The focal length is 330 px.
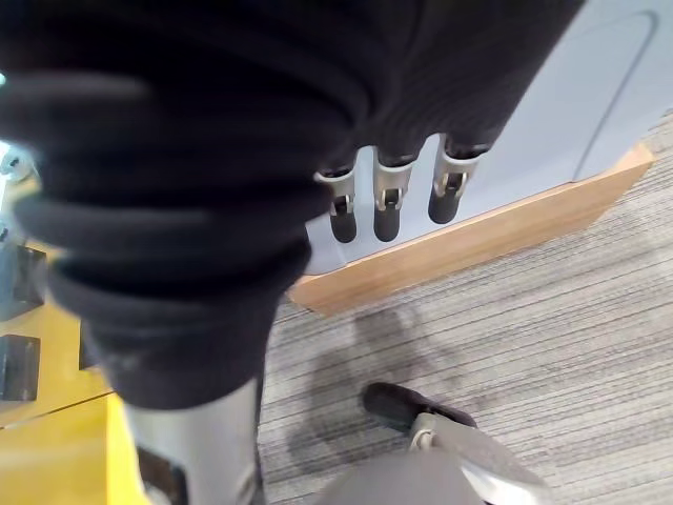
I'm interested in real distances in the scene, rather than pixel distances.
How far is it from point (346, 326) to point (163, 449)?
544 mm

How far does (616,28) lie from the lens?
0.202 metres

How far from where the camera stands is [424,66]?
0.070m

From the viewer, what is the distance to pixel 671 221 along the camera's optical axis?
54.0cm

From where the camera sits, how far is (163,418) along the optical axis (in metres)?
0.064

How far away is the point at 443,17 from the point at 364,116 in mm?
22

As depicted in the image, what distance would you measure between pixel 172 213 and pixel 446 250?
0.483 m

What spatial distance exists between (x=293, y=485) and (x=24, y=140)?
0.642m

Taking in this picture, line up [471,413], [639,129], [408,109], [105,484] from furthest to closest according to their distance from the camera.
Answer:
[471,413], [105,484], [639,129], [408,109]

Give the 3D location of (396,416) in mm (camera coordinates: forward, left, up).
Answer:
(509, -116, -224)

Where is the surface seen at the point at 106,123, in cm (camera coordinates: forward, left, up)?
(4.9, 3.1, 2.1)

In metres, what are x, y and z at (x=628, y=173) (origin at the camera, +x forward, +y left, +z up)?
(0.422, -0.393, 0.124)

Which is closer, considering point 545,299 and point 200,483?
point 200,483

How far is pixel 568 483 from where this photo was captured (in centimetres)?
47.5

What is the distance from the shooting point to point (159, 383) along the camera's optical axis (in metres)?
0.061

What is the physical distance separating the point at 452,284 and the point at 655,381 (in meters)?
0.313

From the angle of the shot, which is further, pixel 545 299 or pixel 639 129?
pixel 545 299

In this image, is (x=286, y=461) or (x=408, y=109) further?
(x=286, y=461)

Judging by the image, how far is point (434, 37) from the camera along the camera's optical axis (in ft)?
0.208

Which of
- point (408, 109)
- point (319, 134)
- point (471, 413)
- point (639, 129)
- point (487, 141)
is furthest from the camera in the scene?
point (471, 413)

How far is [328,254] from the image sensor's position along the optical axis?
0.400m

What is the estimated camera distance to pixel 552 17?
0.213 feet

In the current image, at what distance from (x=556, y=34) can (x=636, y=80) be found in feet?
0.947
